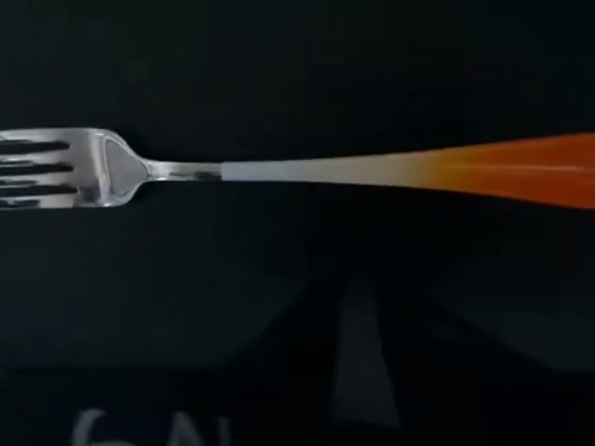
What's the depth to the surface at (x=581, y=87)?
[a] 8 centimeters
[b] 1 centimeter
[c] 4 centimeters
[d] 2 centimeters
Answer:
a
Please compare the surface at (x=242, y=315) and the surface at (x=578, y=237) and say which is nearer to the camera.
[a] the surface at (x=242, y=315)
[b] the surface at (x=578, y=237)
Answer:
b
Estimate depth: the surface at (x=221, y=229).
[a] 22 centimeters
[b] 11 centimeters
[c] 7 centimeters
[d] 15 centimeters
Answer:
b
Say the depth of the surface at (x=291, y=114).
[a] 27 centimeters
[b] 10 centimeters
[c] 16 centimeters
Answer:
b
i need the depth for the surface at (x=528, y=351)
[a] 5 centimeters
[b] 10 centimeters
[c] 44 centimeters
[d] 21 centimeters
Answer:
b
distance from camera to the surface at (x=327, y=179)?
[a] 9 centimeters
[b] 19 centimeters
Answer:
a
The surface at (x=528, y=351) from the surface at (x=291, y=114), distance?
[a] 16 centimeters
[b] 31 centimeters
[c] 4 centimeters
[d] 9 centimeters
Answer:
d
